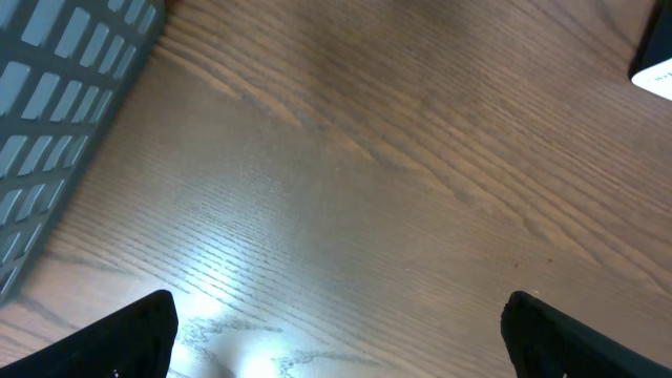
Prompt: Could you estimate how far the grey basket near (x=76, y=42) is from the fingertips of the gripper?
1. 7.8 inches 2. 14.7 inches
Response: 1

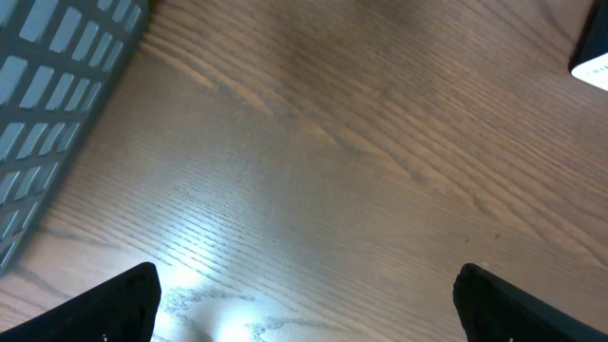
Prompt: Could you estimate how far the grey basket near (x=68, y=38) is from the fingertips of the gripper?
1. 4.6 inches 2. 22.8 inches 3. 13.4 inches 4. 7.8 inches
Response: 4

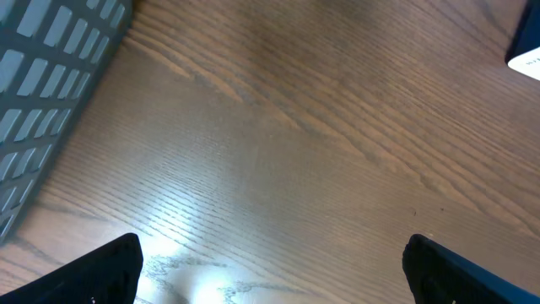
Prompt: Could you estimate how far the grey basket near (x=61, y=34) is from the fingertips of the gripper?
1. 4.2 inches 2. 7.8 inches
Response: 2

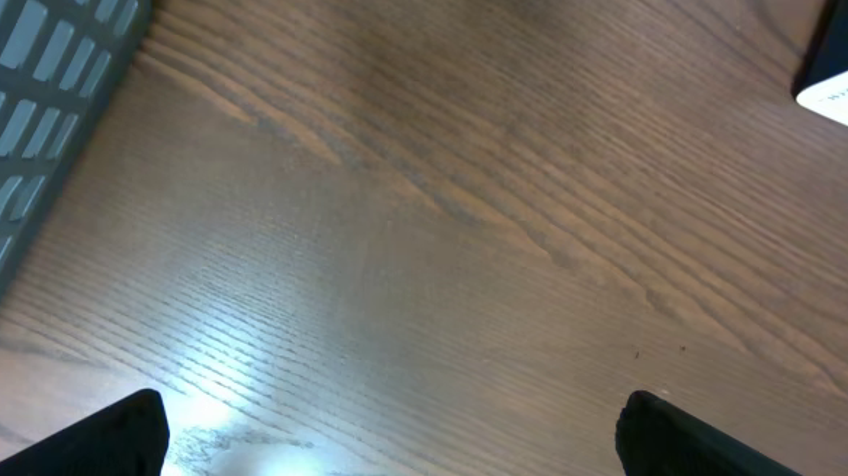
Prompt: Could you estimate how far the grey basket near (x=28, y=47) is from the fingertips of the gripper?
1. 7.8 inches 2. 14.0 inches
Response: 1

